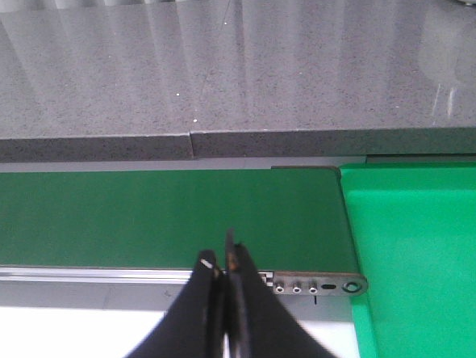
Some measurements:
Question: How big is the gap between the gripper tips and the green tray at pixel (x=413, y=212)?
Answer: Looks like 443mm.

